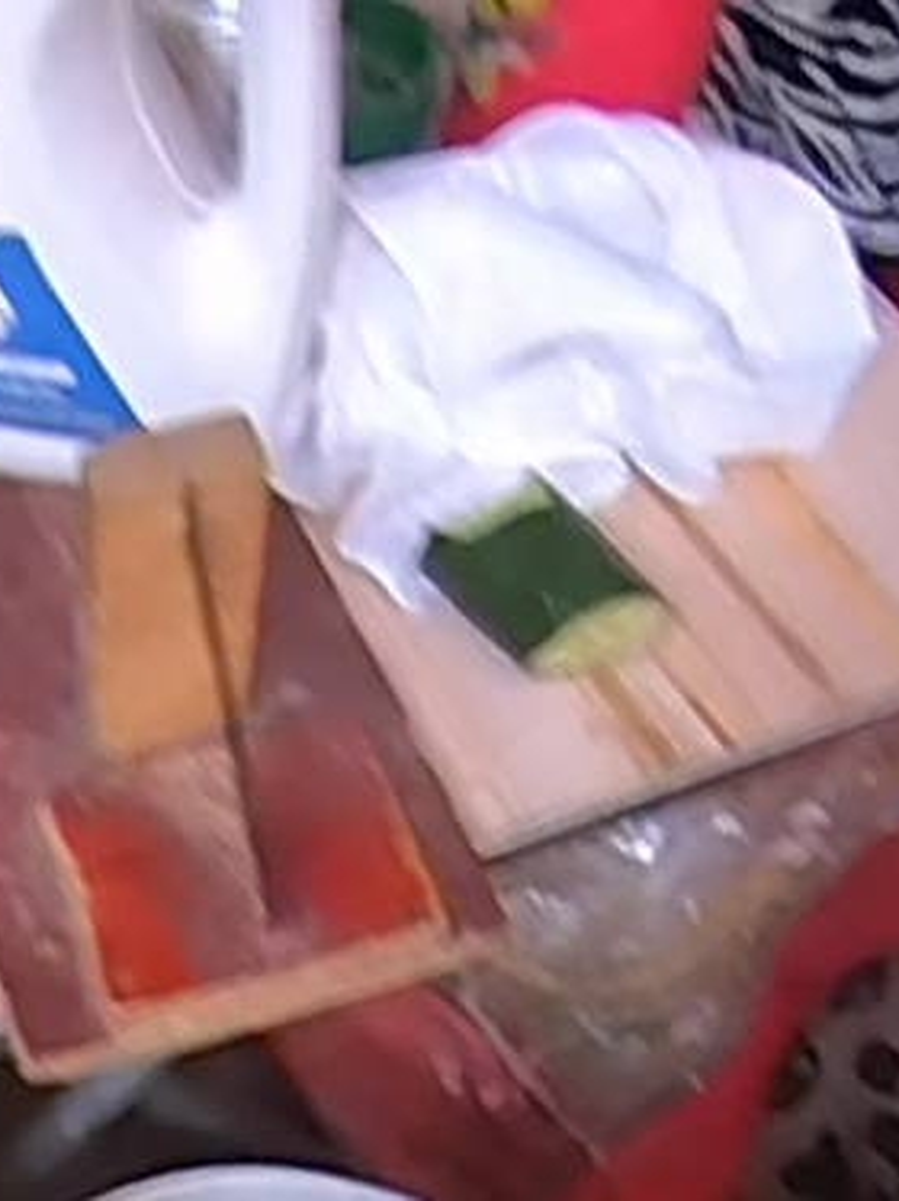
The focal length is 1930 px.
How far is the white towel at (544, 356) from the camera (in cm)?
56.4
